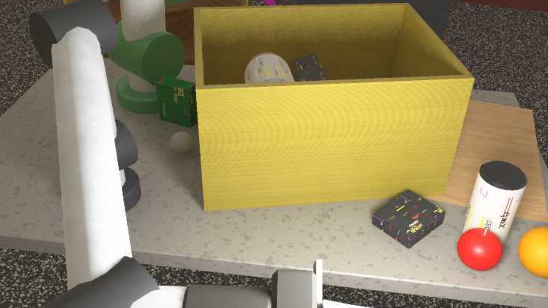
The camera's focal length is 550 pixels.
| camera range to the can at 495,198 | 76.3 cm |
| the spot at pixel 123,109 observed depth | 112.2 cm |
| farther from lens, the box at 408,218 or the ball at 181,142 | The ball |
| the spot at pixel 404,154 depth (from camera) | 86.0 cm |
| depth at the spot at pixel 167,277 | 178.7 cm |
| farther target (the spot at pixel 372,53, the spot at pixel 294,175) | The spot at pixel 372,53 |
| distance the box at 408,218 to the can at 495,198 | 13.2 cm |
